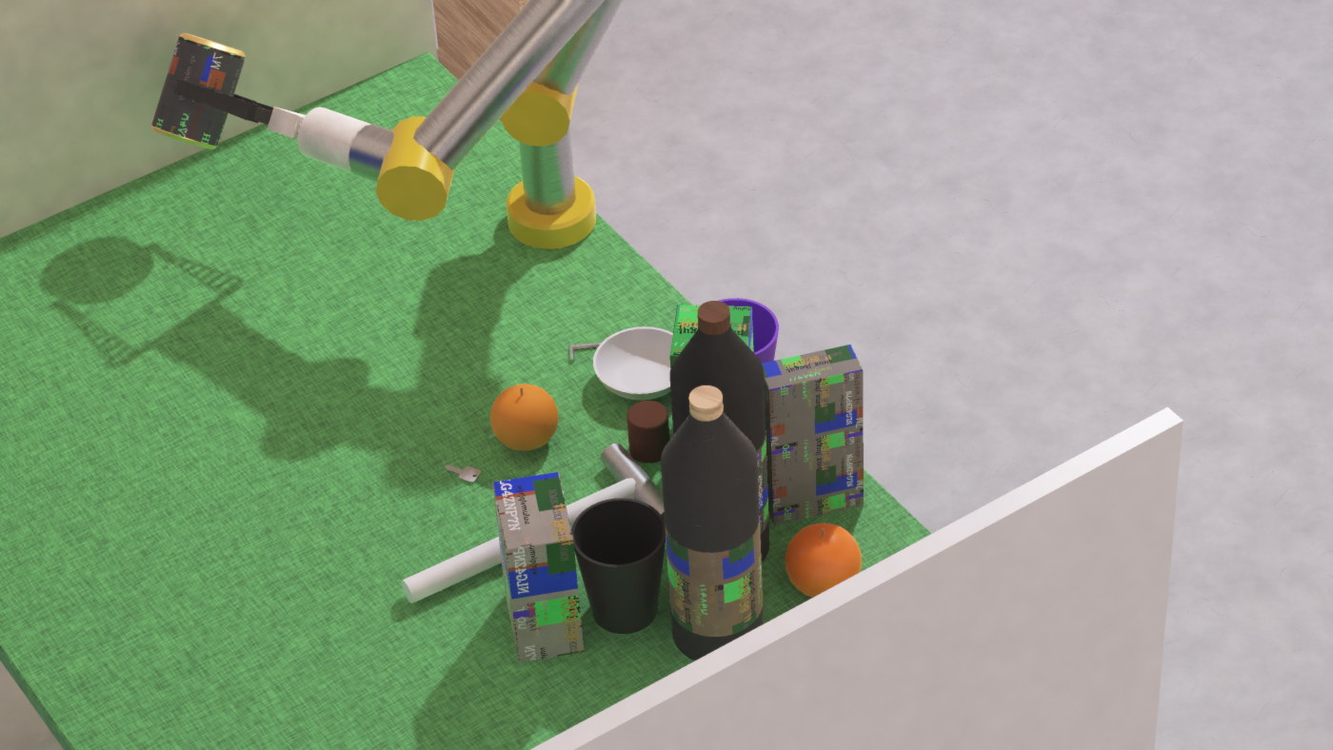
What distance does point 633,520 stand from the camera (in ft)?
10.31

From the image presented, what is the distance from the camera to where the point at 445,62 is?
504.8cm

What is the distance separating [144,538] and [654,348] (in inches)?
22.18

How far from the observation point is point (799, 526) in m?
3.25

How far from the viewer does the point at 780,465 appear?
3192 mm

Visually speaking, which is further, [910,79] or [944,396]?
[910,79]

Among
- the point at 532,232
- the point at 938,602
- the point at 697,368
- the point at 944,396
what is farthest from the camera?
the point at 944,396

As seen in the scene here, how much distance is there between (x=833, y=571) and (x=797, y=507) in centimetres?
12.7

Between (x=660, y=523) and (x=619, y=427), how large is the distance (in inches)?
10.41

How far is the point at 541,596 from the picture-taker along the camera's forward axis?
307.3 cm

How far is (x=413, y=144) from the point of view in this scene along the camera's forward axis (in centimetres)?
334.3

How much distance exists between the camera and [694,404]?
292.9cm

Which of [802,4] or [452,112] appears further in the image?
[802,4]

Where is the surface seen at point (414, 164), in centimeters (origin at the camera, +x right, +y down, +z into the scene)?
(-25.5, -21.3, 331.9)

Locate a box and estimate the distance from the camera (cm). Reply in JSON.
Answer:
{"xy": [814, 434], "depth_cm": 317.5}

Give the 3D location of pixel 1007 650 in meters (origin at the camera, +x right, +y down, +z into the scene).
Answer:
(0.291, 0.235, 2.802)

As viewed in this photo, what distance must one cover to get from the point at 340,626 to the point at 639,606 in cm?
29.5

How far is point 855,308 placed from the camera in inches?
182.41
